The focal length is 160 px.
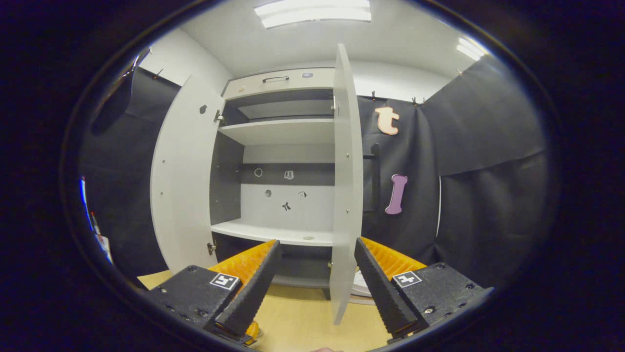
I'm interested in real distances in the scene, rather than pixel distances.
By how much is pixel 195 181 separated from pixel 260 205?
397 millimetres

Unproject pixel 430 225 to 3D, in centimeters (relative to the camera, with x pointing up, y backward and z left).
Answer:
(-36.5, -82.9, -82.5)

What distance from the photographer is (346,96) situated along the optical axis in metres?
0.231

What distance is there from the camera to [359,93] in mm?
1063

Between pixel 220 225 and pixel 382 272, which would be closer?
pixel 382 272

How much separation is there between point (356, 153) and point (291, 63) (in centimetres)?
197.7

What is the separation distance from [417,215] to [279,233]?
0.894 m

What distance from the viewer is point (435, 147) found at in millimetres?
842

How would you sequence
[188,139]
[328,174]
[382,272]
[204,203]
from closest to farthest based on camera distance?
[382,272]
[188,139]
[204,203]
[328,174]

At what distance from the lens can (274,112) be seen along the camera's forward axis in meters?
0.698

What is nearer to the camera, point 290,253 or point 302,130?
point 302,130

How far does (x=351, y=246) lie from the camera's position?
186 millimetres

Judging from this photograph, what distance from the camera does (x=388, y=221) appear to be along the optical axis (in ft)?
2.952

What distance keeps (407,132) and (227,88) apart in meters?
1.146

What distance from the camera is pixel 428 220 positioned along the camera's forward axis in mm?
836

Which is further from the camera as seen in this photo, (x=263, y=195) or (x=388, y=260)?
(x=263, y=195)

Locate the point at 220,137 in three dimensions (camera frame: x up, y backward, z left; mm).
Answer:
(202, -553, 390)

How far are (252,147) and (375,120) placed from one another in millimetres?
850

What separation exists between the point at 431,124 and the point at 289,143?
103.5 centimetres

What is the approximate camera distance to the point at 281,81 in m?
0.503

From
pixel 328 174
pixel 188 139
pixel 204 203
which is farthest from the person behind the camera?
pixel 328 174

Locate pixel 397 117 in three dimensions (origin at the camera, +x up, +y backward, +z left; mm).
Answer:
(526, -956, -624)

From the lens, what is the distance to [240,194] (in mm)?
778
